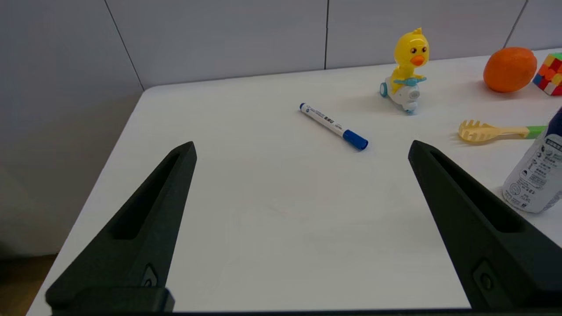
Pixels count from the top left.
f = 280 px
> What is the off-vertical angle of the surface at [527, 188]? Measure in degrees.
3 deg
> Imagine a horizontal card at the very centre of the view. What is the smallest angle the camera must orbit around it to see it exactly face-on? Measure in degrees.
48 deg
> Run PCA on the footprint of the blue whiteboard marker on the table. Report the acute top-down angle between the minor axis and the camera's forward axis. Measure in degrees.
53 deg
